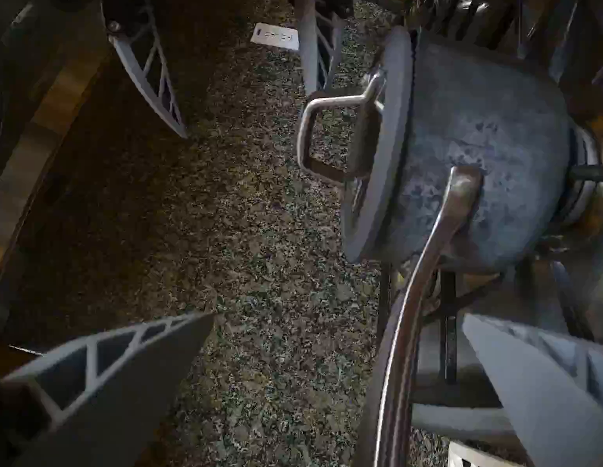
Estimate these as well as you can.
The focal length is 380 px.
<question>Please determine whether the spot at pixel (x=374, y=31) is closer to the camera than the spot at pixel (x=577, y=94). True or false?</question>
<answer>false</answer>
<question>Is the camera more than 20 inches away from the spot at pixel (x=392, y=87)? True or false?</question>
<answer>false</answer>
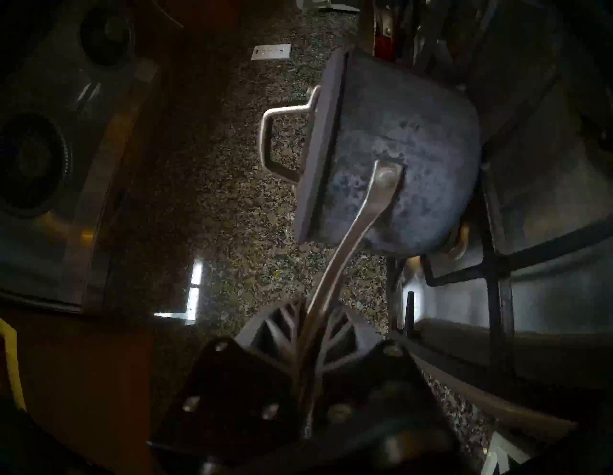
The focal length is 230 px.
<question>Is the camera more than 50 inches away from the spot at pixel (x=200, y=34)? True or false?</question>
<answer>false</answer>
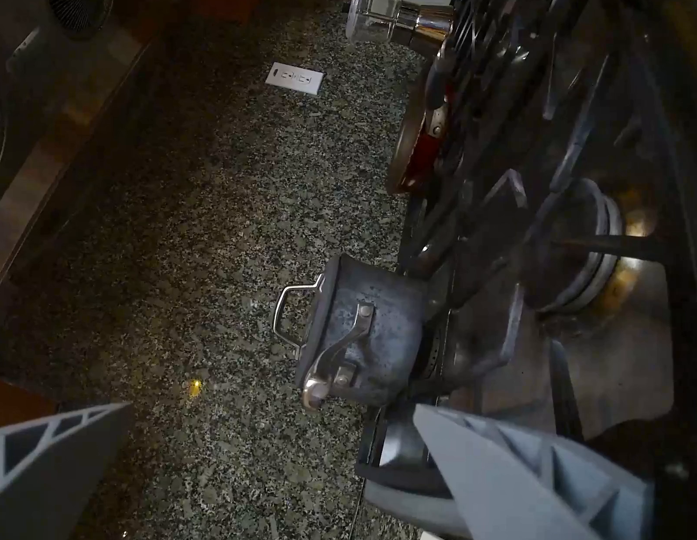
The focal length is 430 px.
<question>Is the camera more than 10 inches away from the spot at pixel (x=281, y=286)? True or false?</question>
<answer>true</answer>
